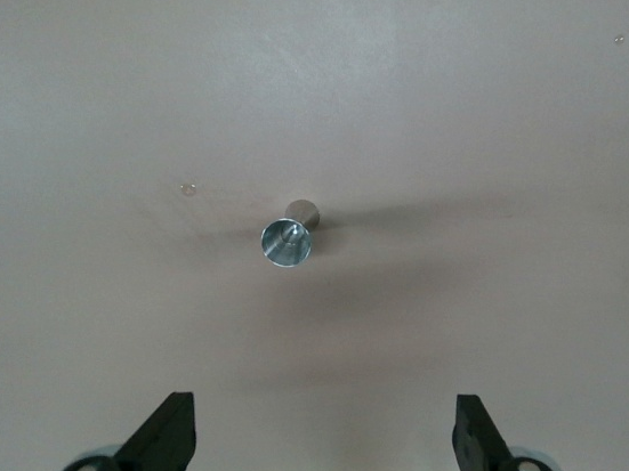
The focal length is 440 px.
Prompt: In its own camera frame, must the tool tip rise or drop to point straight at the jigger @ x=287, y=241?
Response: up

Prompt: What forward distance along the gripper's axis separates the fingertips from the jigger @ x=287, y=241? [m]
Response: ~0.267 m

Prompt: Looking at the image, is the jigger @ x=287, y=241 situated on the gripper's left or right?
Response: left

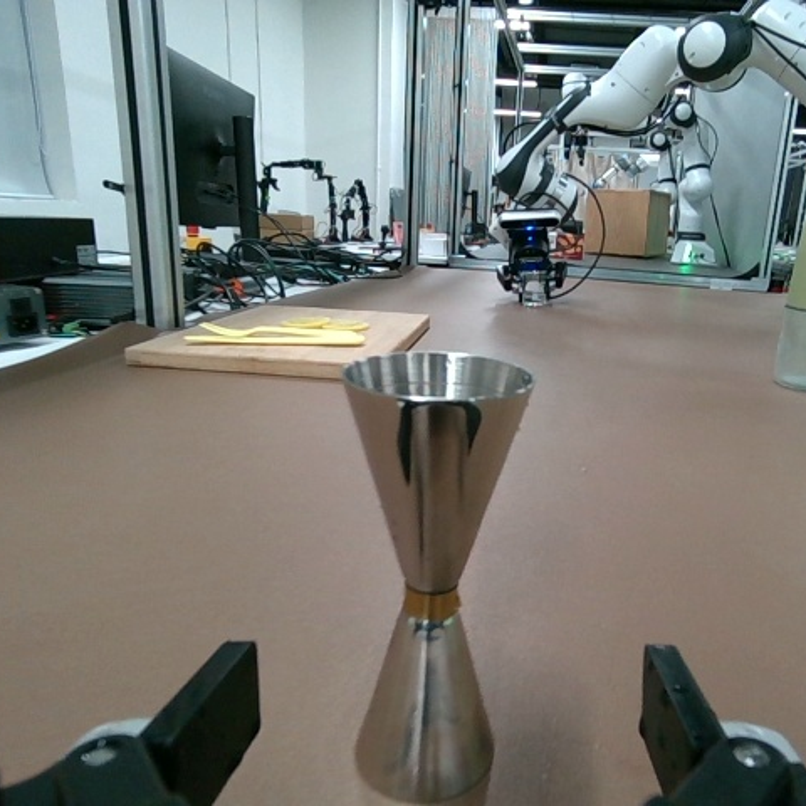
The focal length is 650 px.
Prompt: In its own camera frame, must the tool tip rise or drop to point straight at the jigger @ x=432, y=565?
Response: up

